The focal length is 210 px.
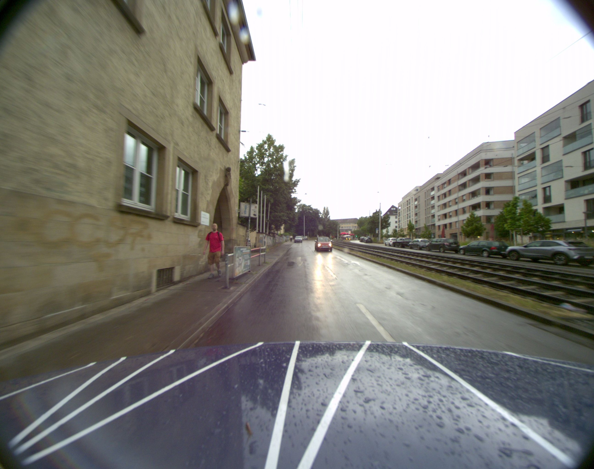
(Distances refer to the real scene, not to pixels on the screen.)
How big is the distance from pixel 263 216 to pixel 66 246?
78.1 feet

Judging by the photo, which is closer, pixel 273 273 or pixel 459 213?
pixel 273 273

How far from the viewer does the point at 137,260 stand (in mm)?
4468

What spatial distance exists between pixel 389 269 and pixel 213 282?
767 centimetres

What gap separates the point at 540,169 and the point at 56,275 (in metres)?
48.0

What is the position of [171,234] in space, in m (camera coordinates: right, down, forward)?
(-3.42, -0.06, 5.61)

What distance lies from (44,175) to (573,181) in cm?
4739

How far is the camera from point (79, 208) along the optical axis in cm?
329

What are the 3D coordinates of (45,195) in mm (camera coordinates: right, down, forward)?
(-3456, -569, 2852)

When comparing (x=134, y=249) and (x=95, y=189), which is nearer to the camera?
(x=95, y=189)

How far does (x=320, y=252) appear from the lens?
20423 mm

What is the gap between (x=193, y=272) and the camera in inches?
269

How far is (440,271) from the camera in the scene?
9080mm

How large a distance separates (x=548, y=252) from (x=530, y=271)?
6.34 meters

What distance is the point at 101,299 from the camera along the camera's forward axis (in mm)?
3676

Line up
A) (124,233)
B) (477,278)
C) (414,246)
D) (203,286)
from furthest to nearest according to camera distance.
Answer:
(414,246), (477,278), (203,286), (124,233)

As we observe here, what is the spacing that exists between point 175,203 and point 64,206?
10.3ft

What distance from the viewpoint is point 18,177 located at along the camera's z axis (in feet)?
8.50

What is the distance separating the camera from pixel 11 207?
252 centimetres

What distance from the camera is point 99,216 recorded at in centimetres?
362

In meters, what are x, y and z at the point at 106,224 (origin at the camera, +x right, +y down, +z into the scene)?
(-3.45, -0.23, 3.75)

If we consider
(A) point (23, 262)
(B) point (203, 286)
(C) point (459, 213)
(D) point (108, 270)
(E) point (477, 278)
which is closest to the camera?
(A) point (23, 262)

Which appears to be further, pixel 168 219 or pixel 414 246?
pixel 414 246
